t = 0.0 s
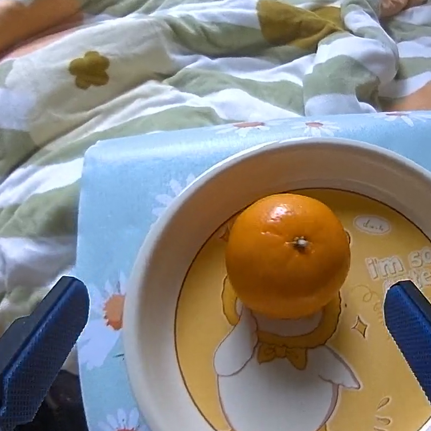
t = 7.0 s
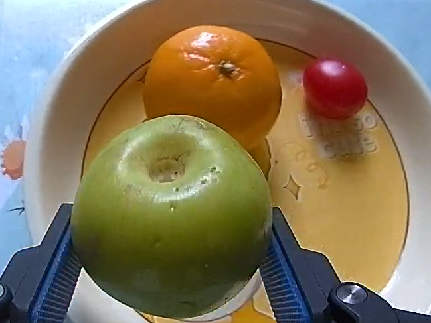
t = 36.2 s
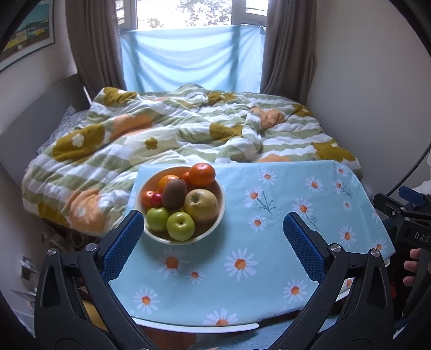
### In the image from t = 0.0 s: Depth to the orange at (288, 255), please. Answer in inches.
5.6 in.

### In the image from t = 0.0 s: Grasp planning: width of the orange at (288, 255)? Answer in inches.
Close to 2.2 in.

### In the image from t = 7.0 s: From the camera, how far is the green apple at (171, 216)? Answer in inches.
3.3 in, roughly.

